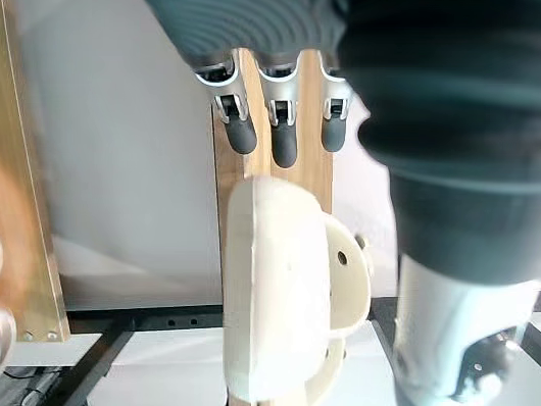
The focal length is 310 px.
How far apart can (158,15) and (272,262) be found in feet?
0.203

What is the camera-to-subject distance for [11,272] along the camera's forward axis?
41.8 centimetres

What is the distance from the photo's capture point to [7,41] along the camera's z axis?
34.5cm

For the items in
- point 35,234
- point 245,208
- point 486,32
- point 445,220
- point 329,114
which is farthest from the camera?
point 35,234

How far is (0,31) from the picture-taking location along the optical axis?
1.116 ft

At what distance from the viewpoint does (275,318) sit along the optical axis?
0.274 ft

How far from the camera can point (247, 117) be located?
0.470 feet

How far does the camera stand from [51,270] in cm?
44.1

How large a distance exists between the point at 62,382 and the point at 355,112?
0.446 m

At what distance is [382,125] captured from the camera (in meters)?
0.052

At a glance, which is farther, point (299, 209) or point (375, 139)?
point (299, 209)

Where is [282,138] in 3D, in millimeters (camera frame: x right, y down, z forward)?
(7, -34, 161)

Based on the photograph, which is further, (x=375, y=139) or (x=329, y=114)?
(x=329, y=114)

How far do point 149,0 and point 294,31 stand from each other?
2.7cm

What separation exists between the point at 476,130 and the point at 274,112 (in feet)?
0.367

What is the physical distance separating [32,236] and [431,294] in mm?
491

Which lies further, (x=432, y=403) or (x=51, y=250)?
(x=51, y=250)

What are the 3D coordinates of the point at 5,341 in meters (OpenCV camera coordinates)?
(-0.311, 0.164, 0.385)

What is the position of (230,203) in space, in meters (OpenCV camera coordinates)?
(-0.013, 0.000, 0.103)

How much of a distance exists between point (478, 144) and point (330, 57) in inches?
1.45

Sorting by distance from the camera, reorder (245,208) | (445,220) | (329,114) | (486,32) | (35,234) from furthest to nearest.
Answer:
(35,234), (329,114), (245,208), (445,220), (486,32)

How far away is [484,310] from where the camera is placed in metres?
0.058

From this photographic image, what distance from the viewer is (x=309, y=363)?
9.4 centimetres
